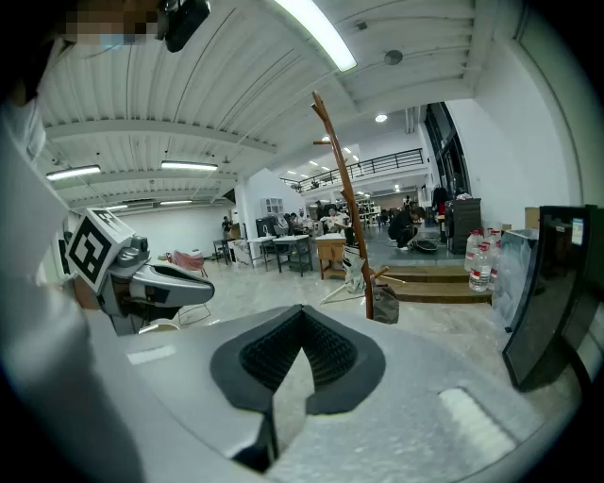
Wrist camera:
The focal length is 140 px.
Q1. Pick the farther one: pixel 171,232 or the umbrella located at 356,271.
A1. Pixel 171,232.

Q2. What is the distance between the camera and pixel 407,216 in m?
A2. ~2.28 m.

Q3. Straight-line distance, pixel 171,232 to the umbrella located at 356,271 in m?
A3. ~5.99 m.

